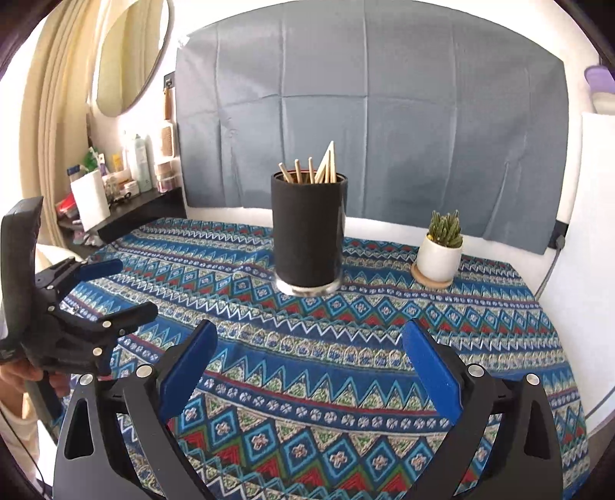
Prompt: Depth estimate for the point at x=286, y=299, please.
Response: 13.4 in

Prompt: Which one is farther, camera-wise: the point at x=219, y=408 or the point at x=178, y=229?
Response: The point at x=178, y=229

Prompt: So how far is the point at x=122, y=227 from the point at x=177, y=338?
Response: 18.2 in

Prompt: How much extra distance from the camera does the point at x=335, y=62 have compared with the point at x=177, y=338?
Response: 5.8 in

Prompt: Depth-wise, the point at x=313, y=294 or the point at x=122, y=227: which comes first?
Response: The point at x=313, y=294

Prompt: Based on this photo, what's the distance between the point at x=178, y=229 and the point at x=286, y=299?
Response: 15.7 in

